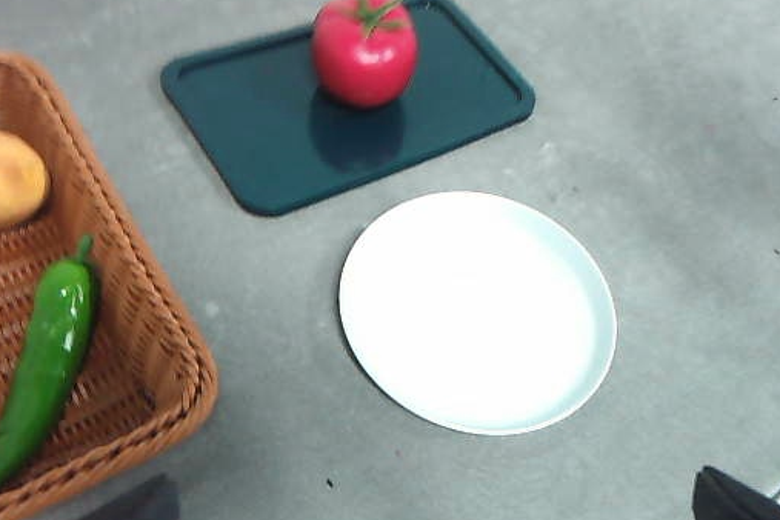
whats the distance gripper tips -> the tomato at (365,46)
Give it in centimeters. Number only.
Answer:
44.1
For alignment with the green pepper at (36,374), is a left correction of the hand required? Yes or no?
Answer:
Yes.
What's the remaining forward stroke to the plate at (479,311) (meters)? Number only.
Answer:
0.343
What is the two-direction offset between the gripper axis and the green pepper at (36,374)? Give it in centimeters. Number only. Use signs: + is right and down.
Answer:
(-21.1, +8.3)
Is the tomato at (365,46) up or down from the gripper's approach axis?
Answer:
up
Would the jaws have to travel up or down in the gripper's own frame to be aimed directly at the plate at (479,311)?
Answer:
down
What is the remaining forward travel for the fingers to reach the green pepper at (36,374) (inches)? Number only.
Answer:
9.0
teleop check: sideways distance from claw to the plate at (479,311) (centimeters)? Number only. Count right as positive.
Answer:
+2.6
